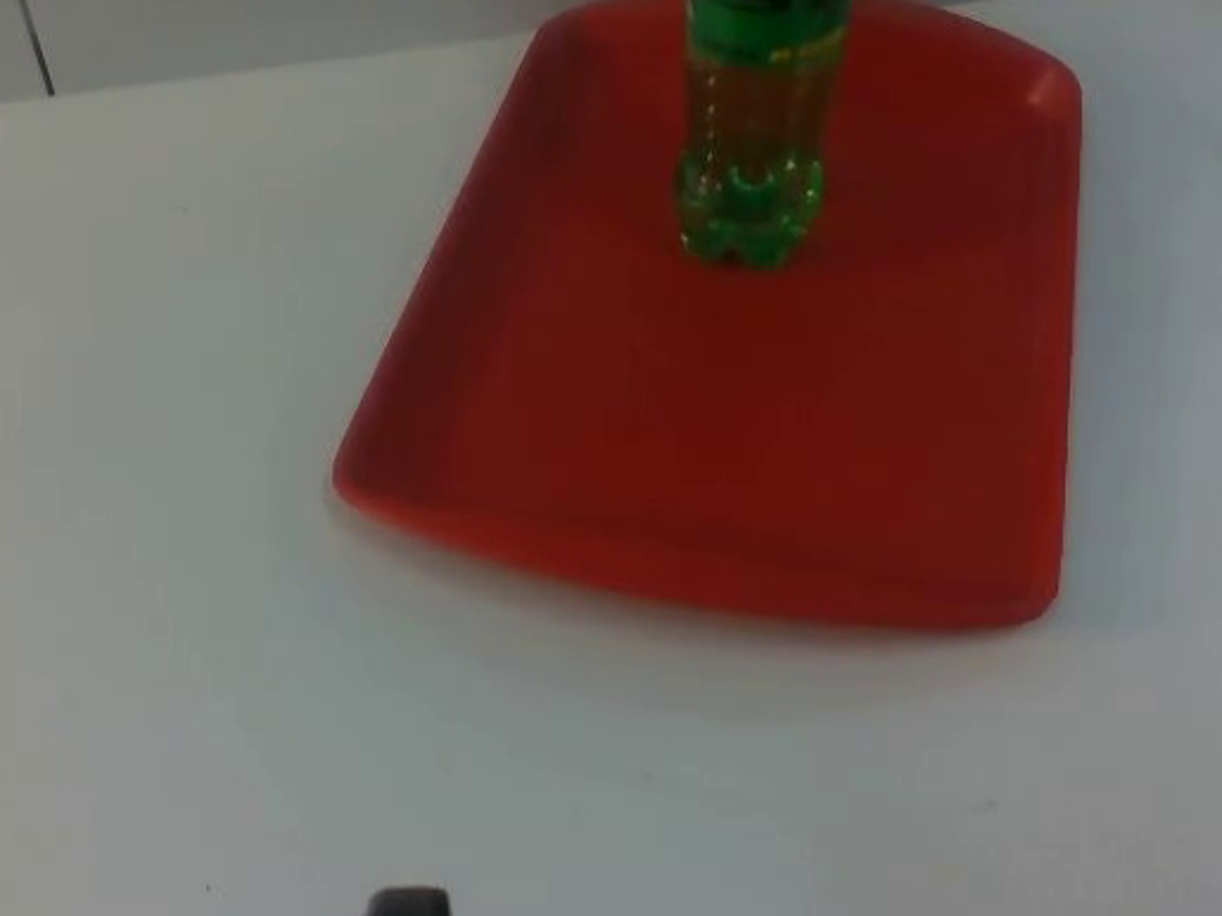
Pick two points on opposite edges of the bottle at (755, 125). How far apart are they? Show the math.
Real size ≈ 5.1 cm
Opposite edges: (690, 122), (822, 130)
Size in pixels = √((822 - 690)² + (130 - 122)²) = 132 px
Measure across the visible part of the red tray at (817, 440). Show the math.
Real size ≈ 25.7 cm
Opposite edges: (418, 285), (1070, 319)
Size in pixels = √((1070 - 418)² + (319 - 285)²) = 653 px
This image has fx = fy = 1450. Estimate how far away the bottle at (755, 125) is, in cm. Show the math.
Distance = focal length · real size / size in pixels = 1450 · 5.1 / 132 = 56.0 cm
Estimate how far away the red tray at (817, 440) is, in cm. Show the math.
Distance = focal length · real size / size in pixels = 1450 · 25.7 / 653 = 57.1 cm
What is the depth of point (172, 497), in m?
0.541
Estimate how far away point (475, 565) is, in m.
0.515
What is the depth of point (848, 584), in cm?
47.6
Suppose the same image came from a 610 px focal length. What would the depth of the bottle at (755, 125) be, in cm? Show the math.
Distance = focal length · real size / size in pixels = 610 · 5.1 / 132 = 23.6 cm
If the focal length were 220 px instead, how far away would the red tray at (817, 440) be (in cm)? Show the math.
Distance = focal length · real size / size in pixels = 220 · 25.7 / 653 = 8.7 cm
